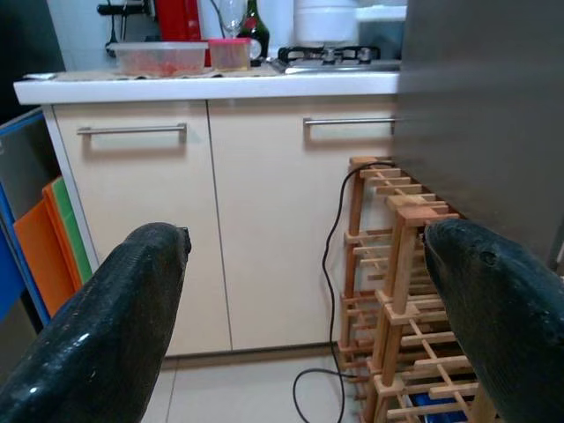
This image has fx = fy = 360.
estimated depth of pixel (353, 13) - 0.955 metres
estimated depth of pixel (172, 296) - 0.088 metres
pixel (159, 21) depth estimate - 0.939 metres
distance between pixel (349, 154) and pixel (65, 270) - 0.685 metres
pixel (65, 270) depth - 0.806 metres
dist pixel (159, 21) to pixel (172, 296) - 1.032 metres
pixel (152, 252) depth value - 0.077 metres
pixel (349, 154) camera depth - 0.781 metres
